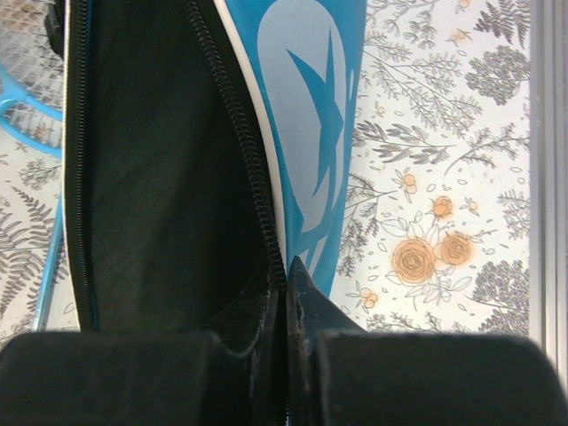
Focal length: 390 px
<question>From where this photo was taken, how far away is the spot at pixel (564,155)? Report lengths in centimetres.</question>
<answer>37.0 cm.</answer>
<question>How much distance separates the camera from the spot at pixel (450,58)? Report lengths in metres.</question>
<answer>0.360 m.</answer>
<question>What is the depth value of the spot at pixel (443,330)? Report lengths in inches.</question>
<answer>13.0 in.</answer>
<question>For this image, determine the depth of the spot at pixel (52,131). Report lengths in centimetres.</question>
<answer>31.1 cm.</answer>
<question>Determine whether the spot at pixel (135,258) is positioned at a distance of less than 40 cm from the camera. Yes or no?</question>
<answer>Yes.</answer>
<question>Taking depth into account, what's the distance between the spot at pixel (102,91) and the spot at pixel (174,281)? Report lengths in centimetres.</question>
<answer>9.1 cm.</answer>
